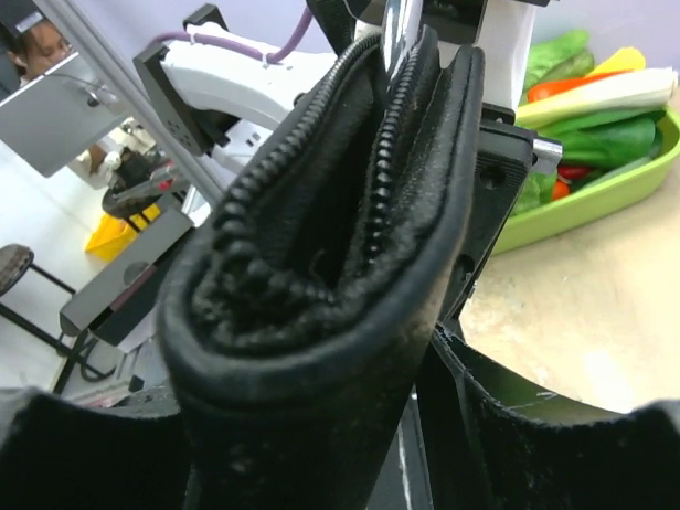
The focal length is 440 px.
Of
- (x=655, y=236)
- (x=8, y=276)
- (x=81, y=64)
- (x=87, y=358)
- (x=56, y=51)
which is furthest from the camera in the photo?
(x=87, y=358)

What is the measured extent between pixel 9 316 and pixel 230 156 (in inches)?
82.57

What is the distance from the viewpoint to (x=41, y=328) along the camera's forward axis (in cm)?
214.8

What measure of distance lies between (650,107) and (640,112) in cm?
2.2

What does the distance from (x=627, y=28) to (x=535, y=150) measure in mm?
692

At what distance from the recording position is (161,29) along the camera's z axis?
0.602m

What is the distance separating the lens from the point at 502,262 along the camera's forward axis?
599 mm

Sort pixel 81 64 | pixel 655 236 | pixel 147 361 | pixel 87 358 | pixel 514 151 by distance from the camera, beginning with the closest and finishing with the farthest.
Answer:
pixel 514 151 < pixel 655 236 < pixel 147 361 < pixel 81 64 < pixel 87 358

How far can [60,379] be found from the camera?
85.70 inches

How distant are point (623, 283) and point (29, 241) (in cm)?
274.3

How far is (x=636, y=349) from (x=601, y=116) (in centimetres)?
29.0

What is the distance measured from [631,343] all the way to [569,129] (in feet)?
0.912

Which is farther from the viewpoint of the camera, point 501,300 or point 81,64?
point 81,64

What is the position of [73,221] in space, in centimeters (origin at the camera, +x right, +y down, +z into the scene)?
(-161.2, -20.2, 265.9)

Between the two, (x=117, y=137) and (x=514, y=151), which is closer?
(x=514, y=151)

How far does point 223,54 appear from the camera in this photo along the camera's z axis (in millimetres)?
355

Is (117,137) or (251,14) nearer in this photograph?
(251,14)

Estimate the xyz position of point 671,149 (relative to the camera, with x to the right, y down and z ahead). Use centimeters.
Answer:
(40.5, -12.9, 51.4)

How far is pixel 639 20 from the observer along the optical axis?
632 millimetres

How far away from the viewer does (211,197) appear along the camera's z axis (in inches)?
30.66

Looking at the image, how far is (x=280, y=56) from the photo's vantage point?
12.95 inches

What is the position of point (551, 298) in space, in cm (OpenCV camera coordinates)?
(26.4, 5.5, 53.1)

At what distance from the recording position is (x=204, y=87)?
374mm
